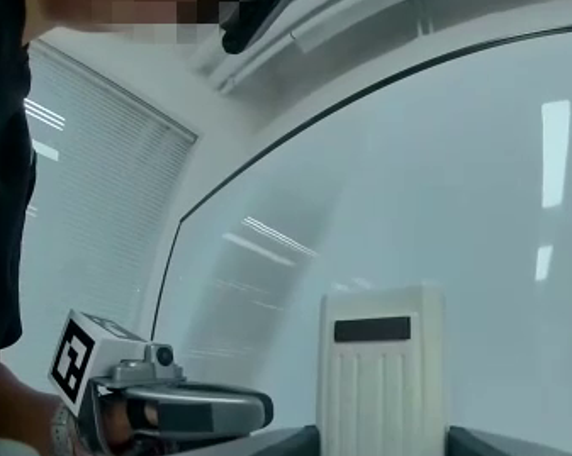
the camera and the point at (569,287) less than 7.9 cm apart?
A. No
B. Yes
A
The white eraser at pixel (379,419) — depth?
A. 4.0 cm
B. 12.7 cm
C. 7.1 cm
C
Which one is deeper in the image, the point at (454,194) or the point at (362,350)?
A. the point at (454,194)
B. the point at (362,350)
A
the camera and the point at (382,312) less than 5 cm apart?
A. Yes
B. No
B
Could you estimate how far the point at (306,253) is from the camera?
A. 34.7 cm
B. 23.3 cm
A
